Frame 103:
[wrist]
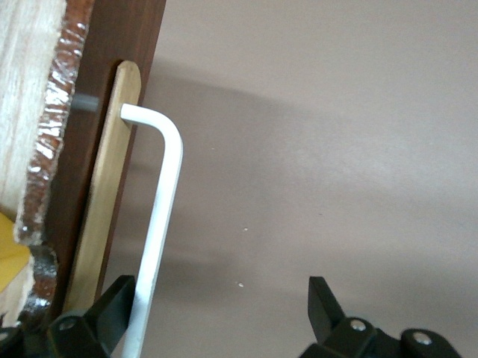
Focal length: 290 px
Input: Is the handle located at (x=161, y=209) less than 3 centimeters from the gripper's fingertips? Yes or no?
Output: No.
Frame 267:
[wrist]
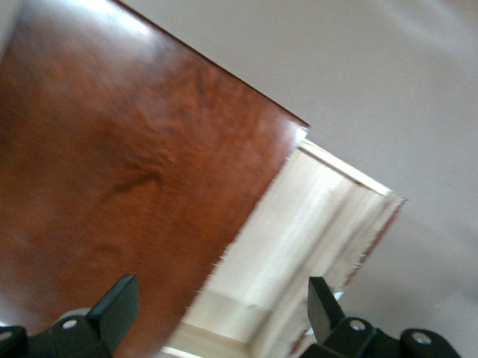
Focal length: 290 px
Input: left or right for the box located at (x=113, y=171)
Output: left
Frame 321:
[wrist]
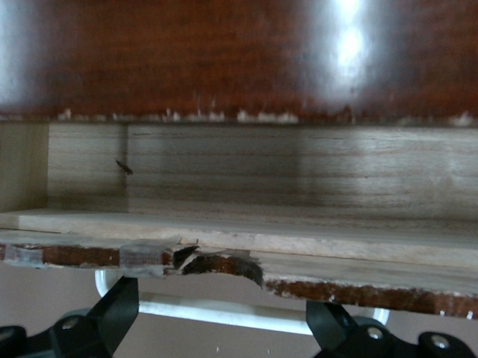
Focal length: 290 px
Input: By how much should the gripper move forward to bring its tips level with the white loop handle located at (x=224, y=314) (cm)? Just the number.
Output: 1.3
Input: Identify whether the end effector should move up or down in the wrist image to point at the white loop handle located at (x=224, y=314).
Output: down
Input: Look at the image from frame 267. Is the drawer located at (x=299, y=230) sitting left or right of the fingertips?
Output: right
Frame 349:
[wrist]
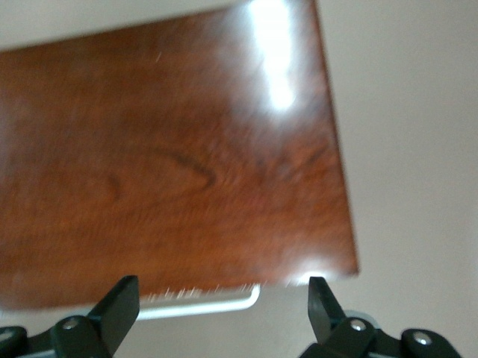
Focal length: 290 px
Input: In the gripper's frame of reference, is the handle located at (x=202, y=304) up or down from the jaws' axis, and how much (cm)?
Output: down by 9.0
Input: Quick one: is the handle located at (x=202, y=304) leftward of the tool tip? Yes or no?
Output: Yes.
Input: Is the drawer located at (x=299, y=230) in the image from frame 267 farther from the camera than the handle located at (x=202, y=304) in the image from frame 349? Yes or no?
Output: Yes.
